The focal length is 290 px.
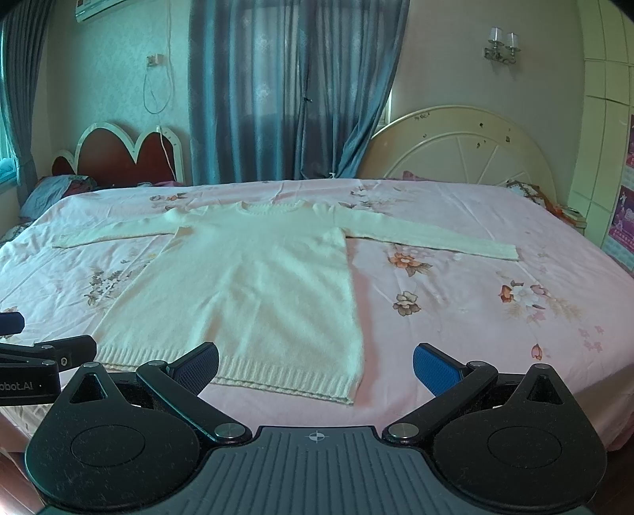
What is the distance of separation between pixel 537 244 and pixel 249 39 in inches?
75.22

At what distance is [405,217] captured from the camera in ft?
2.18

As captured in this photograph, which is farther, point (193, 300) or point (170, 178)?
point (170, 178)

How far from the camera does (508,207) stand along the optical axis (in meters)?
0.73

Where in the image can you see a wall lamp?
(501,45)

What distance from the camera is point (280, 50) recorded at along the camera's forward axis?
1437 mm

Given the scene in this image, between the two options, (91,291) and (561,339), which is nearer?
(561,339)

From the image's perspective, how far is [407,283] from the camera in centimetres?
43.5

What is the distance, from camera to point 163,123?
1.70 metres

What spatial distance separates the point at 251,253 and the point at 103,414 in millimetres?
461

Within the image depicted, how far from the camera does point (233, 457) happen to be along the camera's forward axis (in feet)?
0.16

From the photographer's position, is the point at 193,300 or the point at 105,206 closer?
the point at 193,300

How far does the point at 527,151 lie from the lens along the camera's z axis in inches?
68.22

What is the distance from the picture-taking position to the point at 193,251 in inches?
19.95

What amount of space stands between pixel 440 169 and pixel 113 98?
253.4 cm

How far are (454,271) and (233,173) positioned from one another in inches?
69.04

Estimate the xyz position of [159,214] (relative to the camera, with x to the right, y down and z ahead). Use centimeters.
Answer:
(-41.0, -15.6, 67.8)

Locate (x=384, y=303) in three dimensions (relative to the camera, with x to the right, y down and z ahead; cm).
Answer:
(9.0, 3.9, 39.4)
